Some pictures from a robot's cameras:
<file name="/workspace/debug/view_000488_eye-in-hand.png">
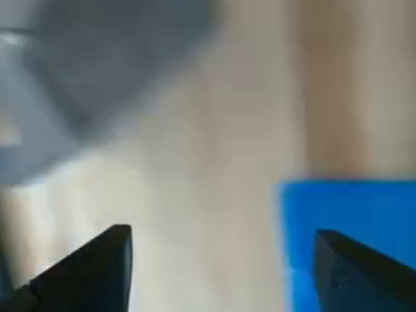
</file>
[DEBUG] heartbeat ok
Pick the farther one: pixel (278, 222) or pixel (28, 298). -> pixel (278, 222)
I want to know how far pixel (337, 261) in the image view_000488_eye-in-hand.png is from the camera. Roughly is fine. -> 9 centimeters
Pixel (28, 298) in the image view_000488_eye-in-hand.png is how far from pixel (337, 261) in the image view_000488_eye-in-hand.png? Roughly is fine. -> 6 centimeters
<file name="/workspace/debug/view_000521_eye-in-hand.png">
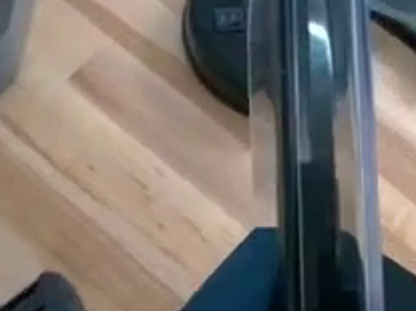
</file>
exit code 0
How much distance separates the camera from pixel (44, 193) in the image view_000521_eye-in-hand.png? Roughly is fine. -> 40 centimeters
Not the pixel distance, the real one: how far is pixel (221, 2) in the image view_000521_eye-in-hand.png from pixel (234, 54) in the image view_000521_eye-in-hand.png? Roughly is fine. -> 4 centimeters
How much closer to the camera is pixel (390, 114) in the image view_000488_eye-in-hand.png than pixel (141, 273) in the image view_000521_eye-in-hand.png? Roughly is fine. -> 11 centimeters
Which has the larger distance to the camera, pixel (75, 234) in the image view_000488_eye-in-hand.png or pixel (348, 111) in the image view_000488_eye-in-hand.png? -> pixel (75, 234) in the image view_000488_eye-in-hand.png
